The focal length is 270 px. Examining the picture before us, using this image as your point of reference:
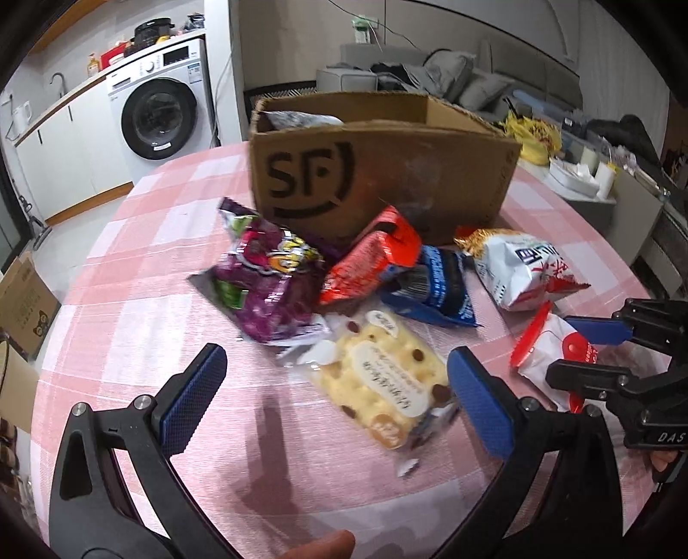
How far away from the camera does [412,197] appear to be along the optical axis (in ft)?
0.690

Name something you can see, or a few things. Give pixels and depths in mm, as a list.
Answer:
- red packet (366, 267): 164 mm
- white-and-red noodle bag (525, 271): 147 mm
- open SF cardboard box (387, 172): 191 mm
- grey sofa (473, 78): 1565 mm
- washing machine (159, 116): 1300 mm
- blue packet (439, 284): 171 mm

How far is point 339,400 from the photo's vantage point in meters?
0.139

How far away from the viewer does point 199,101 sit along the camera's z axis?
1.243 metres

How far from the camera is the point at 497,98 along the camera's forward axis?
166.4 centimetres

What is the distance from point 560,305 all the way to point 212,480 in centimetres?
33.7

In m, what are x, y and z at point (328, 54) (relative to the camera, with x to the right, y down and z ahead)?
(-0.084, -1.858, 1.747)

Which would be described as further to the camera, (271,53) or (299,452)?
(271,53)

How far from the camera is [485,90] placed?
1576mm

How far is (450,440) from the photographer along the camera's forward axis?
5.18 inches

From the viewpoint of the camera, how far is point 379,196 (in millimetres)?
205

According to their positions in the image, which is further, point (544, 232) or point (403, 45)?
point (403, 45)

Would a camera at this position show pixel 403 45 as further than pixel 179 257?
Yes

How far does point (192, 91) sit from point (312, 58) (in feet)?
3.750

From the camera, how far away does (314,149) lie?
0.169 meters

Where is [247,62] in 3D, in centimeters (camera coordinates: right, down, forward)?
(-76.8, -175.0, 165.7)

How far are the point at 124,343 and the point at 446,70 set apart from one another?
2.277 metres

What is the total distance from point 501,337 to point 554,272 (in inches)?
2.75
